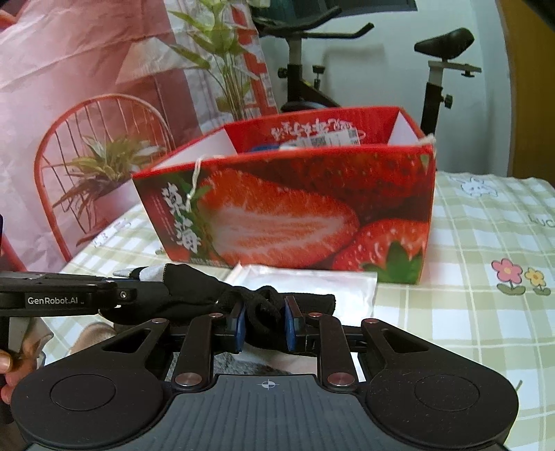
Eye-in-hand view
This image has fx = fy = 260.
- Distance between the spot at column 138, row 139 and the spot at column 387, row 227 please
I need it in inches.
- 26 in
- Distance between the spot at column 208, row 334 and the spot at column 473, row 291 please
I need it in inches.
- 9 in
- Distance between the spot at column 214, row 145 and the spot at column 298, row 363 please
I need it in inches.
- 14 in
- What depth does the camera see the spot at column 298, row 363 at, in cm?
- 17 cm
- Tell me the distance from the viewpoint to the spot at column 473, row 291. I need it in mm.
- 180 mm
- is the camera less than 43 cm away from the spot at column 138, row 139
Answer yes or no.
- No
